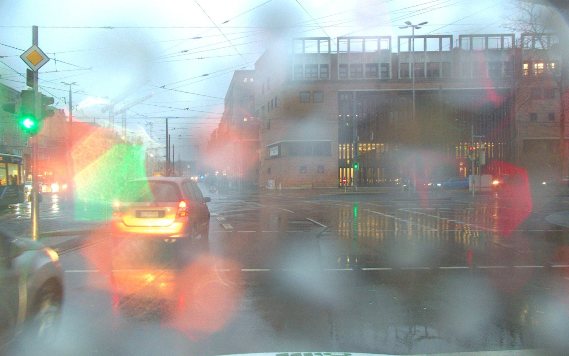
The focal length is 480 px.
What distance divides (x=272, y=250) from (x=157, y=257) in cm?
226

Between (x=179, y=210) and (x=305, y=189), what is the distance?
57.4 meters

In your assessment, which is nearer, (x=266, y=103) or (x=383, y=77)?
(x=383, y=77)

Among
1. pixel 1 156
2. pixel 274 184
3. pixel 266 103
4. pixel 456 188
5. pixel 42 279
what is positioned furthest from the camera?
pixel 266 103

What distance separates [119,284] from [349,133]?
59027 mm

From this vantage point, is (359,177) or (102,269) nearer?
(102,269)

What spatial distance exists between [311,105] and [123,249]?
2319 inches

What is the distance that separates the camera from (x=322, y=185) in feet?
218

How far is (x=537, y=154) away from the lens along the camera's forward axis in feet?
215

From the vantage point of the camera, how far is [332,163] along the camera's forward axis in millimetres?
66583

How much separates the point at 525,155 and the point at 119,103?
6549cm

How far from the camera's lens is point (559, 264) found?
8632 millimetres

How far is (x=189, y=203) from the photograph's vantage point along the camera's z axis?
374 inches

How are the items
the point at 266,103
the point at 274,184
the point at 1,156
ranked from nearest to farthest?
the point at 1,156 → the point at 274,184 → the point at 266,103

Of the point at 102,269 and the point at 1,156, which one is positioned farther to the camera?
the point at 1,156

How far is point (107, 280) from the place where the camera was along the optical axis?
8.94m

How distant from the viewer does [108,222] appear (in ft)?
30.5

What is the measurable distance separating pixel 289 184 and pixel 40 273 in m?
63.1

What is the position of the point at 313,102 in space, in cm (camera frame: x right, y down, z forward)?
(338, -963, 6673)

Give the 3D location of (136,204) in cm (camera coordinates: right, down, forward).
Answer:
(-296, 54, 927)

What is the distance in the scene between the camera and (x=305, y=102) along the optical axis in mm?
66694

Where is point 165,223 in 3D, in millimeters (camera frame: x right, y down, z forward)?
(-2403, 898, 9289)

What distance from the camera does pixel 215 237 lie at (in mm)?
9363
